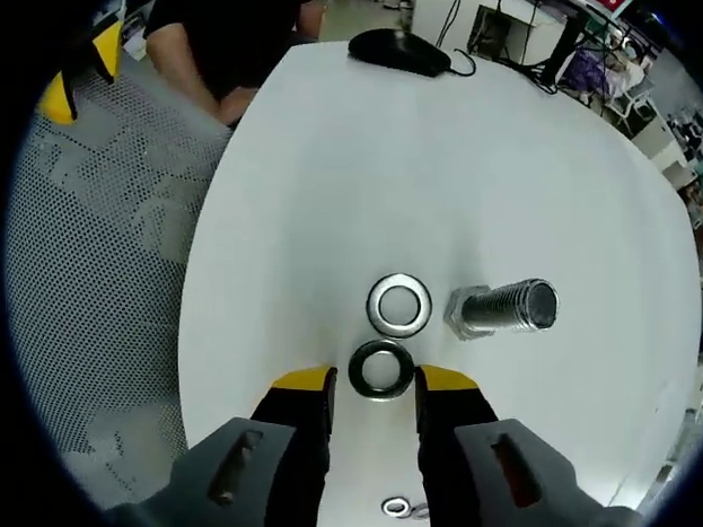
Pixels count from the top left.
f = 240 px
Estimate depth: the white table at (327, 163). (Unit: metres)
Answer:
Approx. 0.16 metres
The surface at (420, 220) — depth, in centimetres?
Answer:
Approx. 14 centimetres
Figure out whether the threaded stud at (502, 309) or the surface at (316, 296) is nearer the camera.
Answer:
The threaded stud at (502, 309)
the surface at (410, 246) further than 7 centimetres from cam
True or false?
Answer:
True
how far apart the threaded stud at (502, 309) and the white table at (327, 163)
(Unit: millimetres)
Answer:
Approx. 143 millimetres
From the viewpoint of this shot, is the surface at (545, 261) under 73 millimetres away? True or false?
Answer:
False
